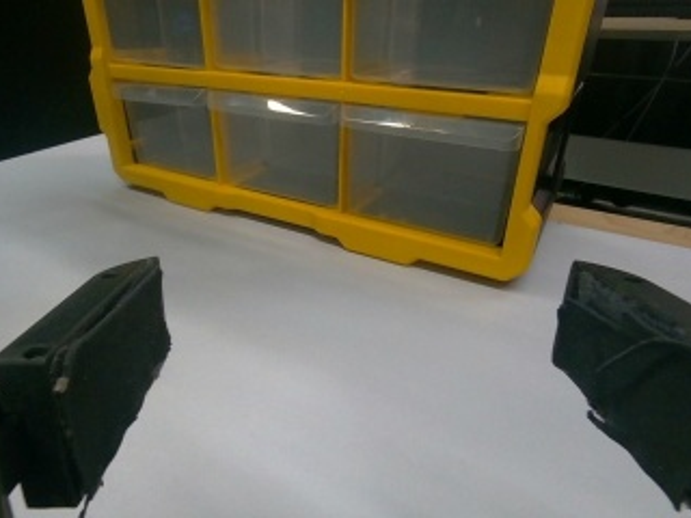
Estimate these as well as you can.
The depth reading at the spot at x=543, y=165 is 29 centimetres.
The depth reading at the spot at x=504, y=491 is 19 centimetres.
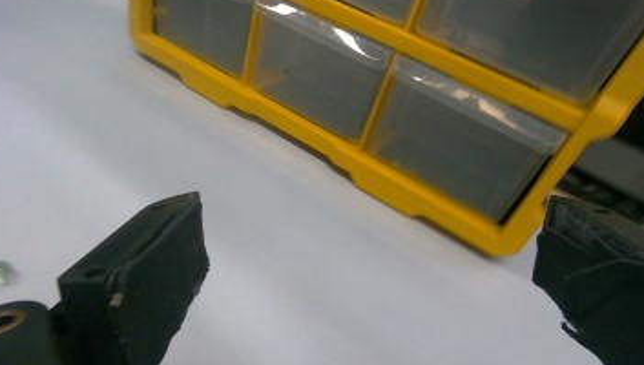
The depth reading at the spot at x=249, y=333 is 20 centimetres.
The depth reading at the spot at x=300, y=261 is 24 centimetres.
